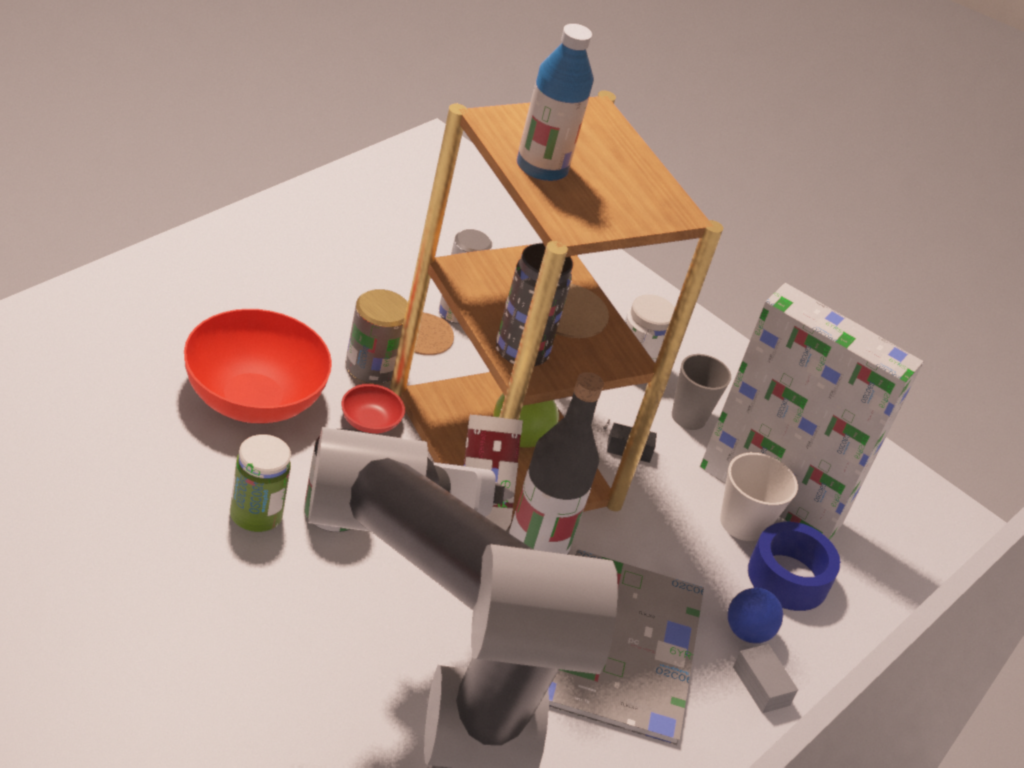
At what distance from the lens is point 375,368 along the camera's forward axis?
7.081ft

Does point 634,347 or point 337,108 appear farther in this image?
point 337,108

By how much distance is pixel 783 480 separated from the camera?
2.106 meters

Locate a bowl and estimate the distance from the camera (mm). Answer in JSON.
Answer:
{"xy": [257, 364], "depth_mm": 2154}

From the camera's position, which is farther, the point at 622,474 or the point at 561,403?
the point at 561,403

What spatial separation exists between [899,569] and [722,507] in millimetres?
246

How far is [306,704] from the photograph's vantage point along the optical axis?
178.5 centimetres

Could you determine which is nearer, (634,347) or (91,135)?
(634,347)

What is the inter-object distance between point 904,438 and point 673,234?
175.5cm

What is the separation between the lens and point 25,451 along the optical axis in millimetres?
1970

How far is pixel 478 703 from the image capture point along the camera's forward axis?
1472mm

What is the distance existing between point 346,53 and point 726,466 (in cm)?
221.3

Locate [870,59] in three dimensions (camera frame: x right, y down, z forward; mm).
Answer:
(1003, -908, 4590)

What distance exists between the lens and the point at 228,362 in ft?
7.019

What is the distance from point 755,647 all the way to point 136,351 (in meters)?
0.876

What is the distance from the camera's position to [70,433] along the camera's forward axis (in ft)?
6.581

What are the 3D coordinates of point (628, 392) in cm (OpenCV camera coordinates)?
(16.2, 1.2, 227.6)

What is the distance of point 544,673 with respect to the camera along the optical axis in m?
1.391
